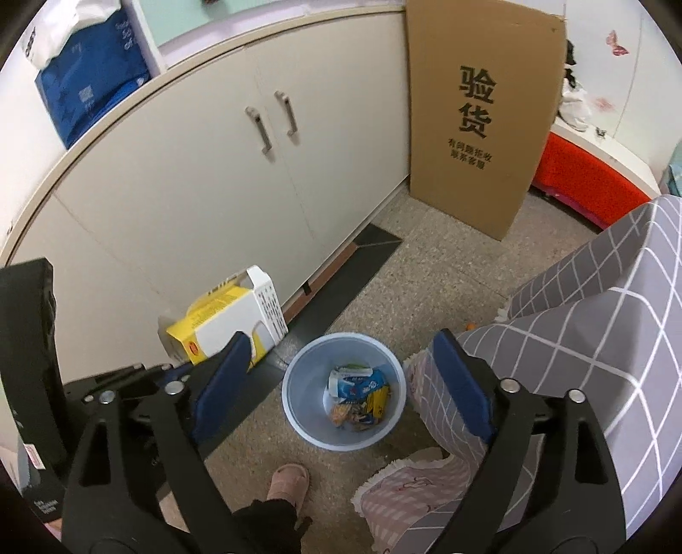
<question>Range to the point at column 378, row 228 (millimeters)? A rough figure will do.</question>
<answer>The point at column 378, row 228 sits 996 mm from the camera.</answer>
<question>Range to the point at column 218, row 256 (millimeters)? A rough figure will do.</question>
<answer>The point at column 218, row 256 sits 509 mm from the camera.</answer>
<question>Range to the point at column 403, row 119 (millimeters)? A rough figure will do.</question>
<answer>The point at column 403, row 119 sits 781 mm from the camera.</answer>
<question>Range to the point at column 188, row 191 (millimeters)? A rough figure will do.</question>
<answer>The point at column 188, row 191 sits 384 mm from the camera.</answer>
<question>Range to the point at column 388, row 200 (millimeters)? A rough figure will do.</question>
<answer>The point at column 388, row 200 sits 1040 mm from the camera.</answer>
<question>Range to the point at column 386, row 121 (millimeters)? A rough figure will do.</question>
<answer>The point at column 386, row 121 sits 714 mm from the camera.</answer>
